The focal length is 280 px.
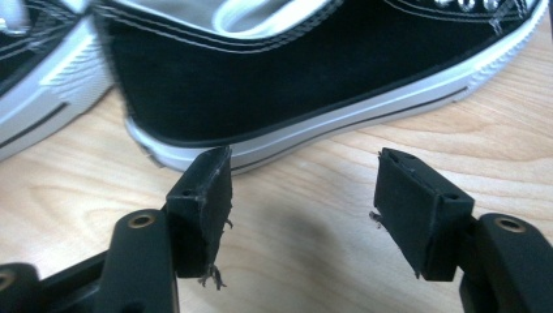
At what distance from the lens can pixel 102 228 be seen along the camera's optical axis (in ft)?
0.413

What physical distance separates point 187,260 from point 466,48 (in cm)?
15.5

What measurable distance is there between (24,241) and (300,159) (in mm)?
129

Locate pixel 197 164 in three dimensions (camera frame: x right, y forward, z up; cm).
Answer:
(-2.2, 8.0, -0.2)

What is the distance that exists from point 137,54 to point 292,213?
0.293 ft

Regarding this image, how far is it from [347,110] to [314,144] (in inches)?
1.08

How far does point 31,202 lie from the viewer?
13.0 centimetres

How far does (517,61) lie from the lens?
0.185 metres

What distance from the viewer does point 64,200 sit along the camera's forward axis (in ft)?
0.431

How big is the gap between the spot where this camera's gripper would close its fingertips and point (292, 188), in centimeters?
2.6

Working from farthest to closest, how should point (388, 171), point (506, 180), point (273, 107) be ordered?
1. point (506, 180)
2. point (273, 107)
3. point (388, 171)

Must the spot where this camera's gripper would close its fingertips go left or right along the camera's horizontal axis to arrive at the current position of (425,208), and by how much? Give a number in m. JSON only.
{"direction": "right", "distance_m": 0.029}

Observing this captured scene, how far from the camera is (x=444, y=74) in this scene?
0.136 metres

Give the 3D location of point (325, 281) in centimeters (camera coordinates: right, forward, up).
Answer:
(2.1, 11.9, -5.2)

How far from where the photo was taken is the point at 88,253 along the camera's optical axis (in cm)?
12.1

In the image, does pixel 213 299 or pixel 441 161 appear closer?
pixel 213 299

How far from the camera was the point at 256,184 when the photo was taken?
5.43 inches

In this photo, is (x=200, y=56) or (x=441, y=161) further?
(x=441, y=161)

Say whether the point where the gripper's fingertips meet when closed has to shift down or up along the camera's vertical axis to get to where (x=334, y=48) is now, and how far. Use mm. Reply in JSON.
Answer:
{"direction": "up", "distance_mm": 51}

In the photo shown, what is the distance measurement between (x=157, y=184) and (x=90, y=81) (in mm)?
66

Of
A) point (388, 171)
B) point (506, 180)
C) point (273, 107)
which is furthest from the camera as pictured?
point (506, 180)

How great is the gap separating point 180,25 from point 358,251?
4.43 inches

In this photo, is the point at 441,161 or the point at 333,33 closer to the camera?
the point at 333,33

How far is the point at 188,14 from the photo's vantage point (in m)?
0.111

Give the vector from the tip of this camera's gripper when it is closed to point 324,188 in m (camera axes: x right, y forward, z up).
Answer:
(0.015, 0.026, -0.007)

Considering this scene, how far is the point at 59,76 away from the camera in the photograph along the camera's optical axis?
0.433 feet

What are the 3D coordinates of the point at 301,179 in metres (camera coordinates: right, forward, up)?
(0.013, 0.140, -0.011)
